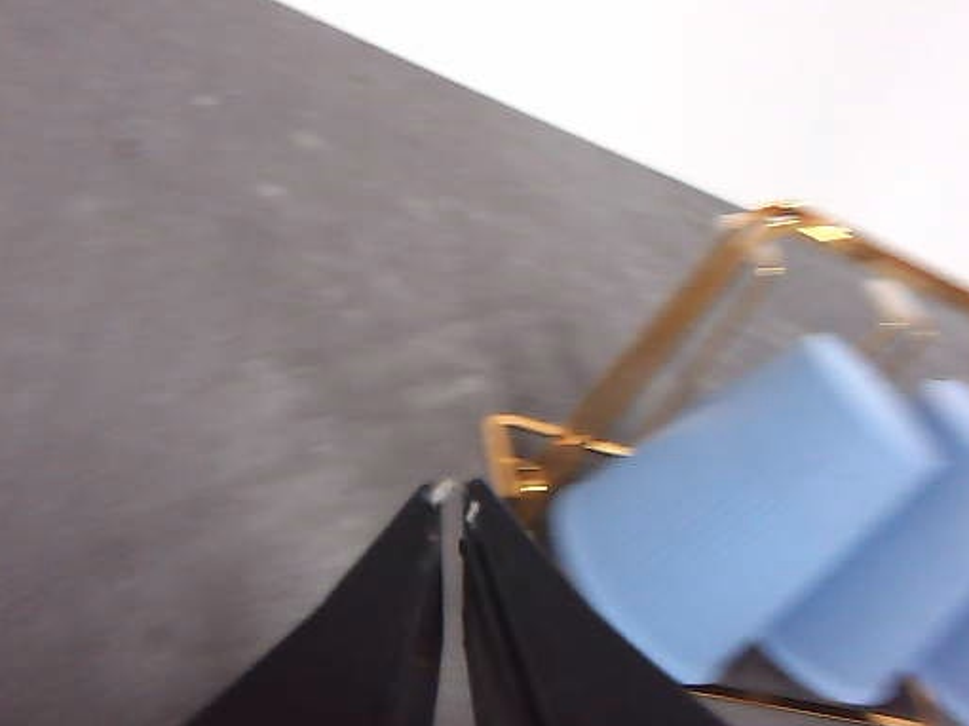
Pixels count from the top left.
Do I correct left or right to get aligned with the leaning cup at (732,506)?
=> right
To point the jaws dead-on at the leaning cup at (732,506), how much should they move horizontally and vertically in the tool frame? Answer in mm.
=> right 90 mm, down 90 mm
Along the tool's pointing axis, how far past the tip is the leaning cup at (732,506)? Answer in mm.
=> roughly 135 mm
